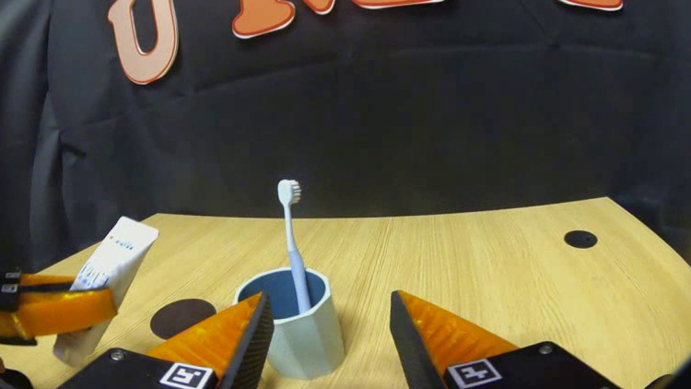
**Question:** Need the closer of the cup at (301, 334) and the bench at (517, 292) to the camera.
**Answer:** the cup

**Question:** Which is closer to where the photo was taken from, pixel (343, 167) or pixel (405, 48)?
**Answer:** pixel (405, 48)

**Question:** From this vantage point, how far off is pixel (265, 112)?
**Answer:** about 18.8 inches

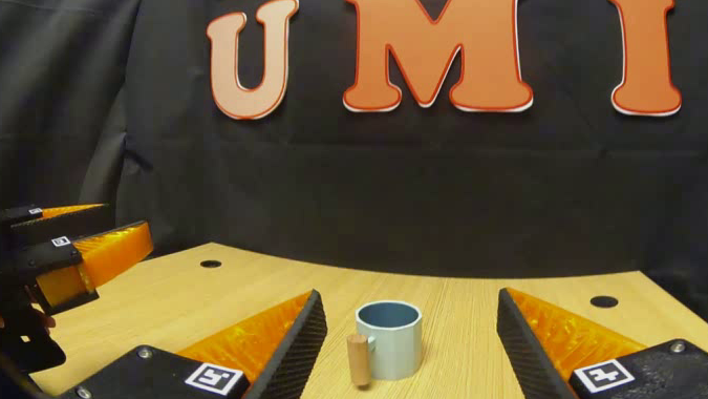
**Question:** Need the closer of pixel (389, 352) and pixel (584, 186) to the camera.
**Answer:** pixel (389, 352)

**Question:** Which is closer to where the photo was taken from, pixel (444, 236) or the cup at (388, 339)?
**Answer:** the cup at (388, 339)

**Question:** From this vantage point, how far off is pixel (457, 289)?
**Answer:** about 24.1 inches

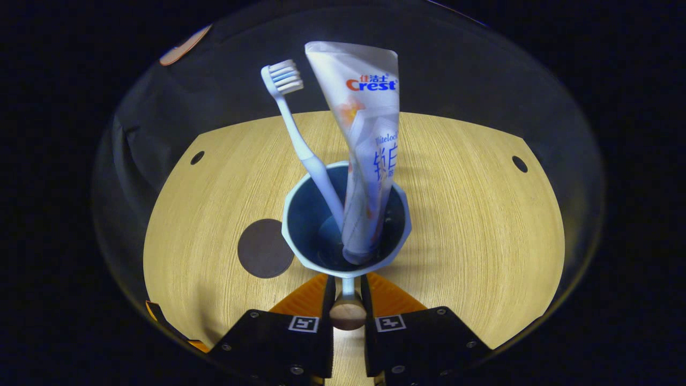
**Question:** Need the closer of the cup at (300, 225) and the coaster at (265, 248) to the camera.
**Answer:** the cup

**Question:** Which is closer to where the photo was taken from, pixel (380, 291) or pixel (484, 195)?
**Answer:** pixel (380, 291)

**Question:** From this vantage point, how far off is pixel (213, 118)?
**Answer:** about 14.1 inches

